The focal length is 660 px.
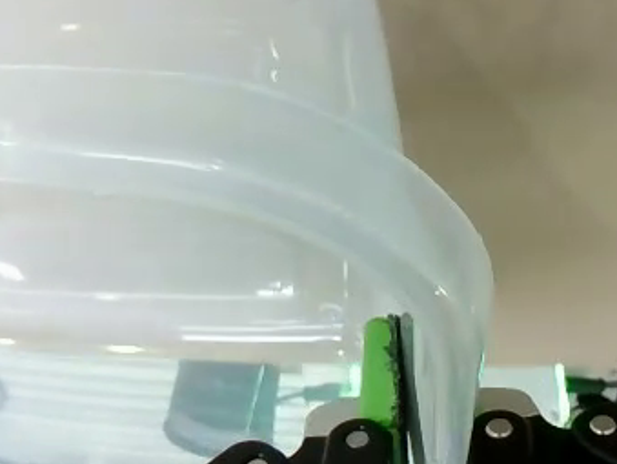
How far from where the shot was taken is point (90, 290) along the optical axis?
228 millimetres

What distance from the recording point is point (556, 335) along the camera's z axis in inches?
10.23

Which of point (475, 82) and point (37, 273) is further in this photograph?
point (37, 273)

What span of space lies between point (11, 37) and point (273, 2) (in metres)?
0.07

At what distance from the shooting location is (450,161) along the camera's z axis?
0.20 metres

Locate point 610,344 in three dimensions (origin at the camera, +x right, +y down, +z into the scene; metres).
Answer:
(0.130, 0.050, 0.263)

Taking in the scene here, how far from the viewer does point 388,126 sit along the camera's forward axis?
18.4 cm

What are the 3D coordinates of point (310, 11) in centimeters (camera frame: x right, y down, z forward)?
(0.0, -5.6, 16.3)

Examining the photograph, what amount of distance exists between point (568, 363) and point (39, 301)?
221 mm

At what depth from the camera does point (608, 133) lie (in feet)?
0.60

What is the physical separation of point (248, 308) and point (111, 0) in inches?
4.54

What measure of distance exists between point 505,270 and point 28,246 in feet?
0.56

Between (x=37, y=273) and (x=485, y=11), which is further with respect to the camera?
(x=37, y=273)

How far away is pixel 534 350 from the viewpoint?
0.27m

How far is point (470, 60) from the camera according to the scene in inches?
6.70

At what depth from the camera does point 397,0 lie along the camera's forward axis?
160 mm

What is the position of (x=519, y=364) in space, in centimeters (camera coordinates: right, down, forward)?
(9.2, 5.9, 27.6)

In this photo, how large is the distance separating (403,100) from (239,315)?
98mm

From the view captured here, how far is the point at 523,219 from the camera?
0.697 feet

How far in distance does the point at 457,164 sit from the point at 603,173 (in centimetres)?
4.8
